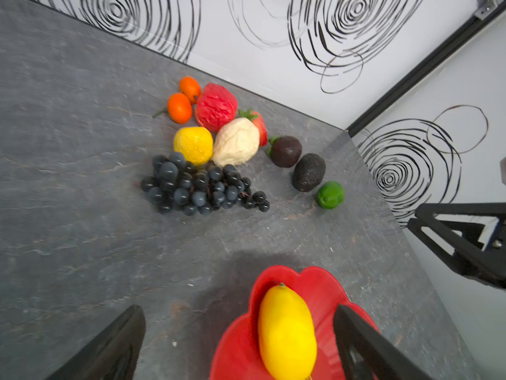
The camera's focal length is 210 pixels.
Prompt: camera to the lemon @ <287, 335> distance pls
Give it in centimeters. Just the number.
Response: 20.9

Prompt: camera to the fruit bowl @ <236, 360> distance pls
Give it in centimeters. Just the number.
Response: 21.2

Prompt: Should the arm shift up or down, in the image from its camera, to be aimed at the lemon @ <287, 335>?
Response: down

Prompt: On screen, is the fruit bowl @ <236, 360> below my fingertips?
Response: yes

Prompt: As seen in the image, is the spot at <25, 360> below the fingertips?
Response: yes

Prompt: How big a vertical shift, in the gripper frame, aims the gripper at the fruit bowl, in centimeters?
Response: down: 14.8

